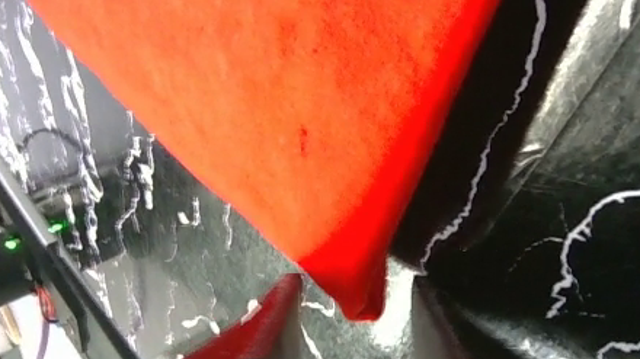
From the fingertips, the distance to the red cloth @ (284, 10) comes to 7.0 cm.
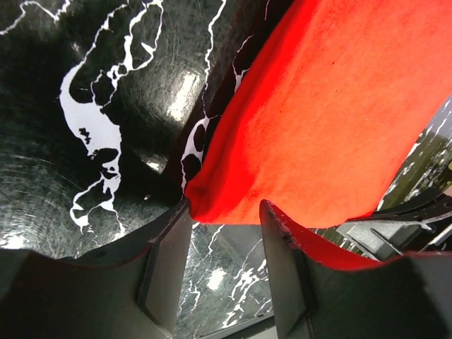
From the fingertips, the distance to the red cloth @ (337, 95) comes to 9.2 cm.
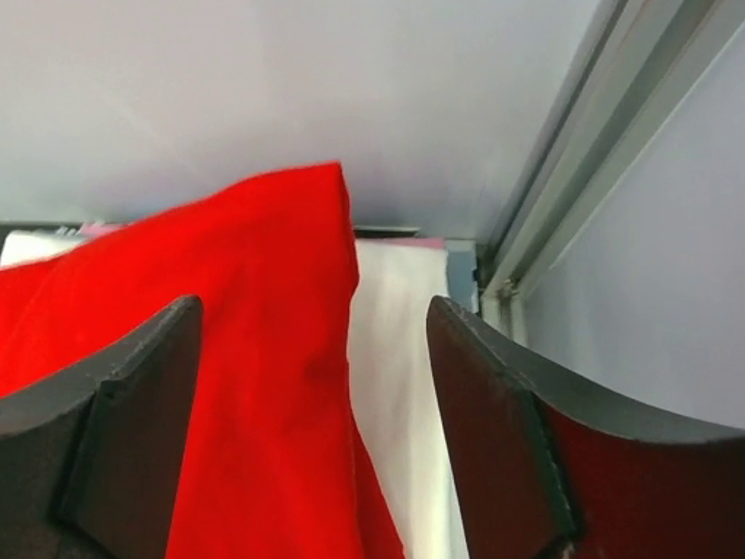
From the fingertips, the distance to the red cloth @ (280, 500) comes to 10.4 cm.
